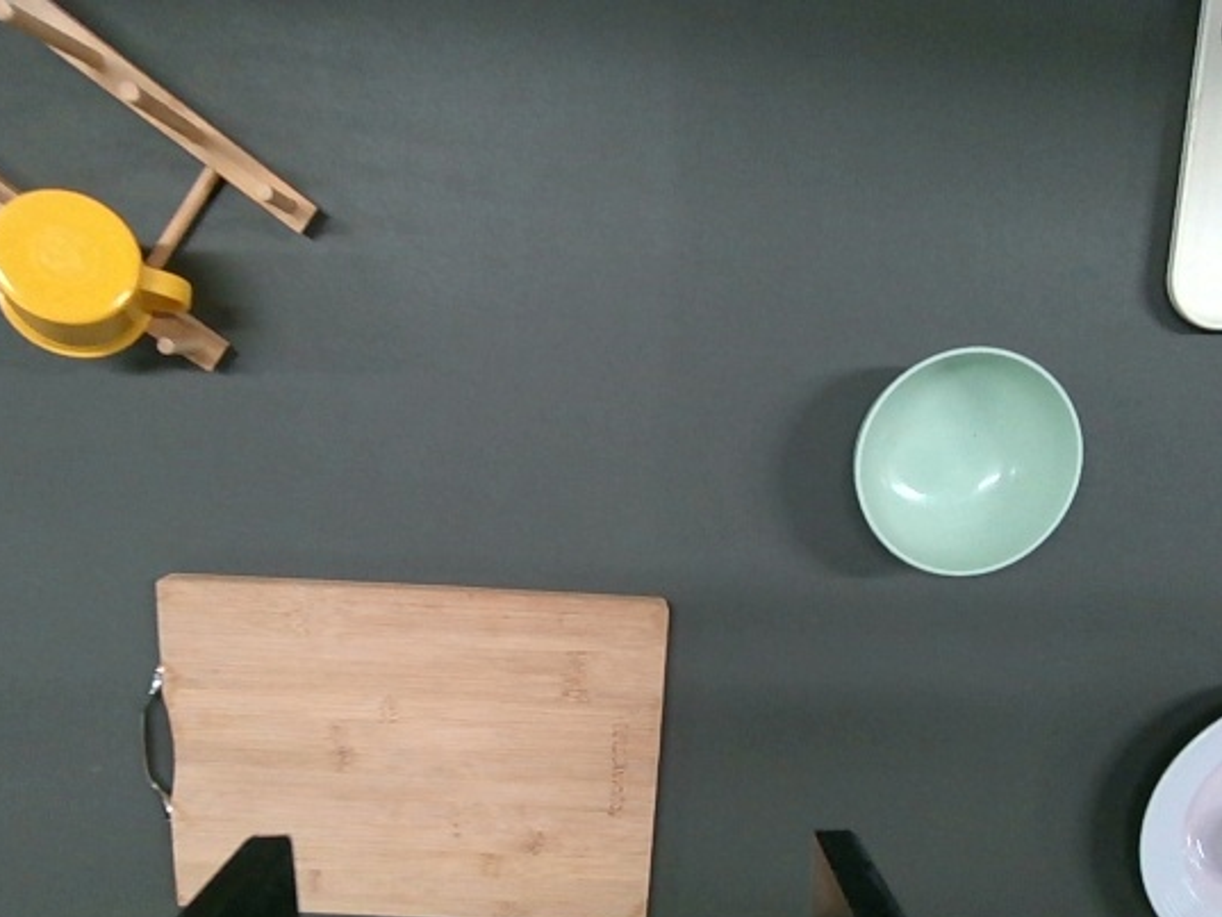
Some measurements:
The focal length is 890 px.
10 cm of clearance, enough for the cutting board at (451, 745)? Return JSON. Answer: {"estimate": false}
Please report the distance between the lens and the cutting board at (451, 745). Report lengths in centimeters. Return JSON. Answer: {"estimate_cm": 59.3}
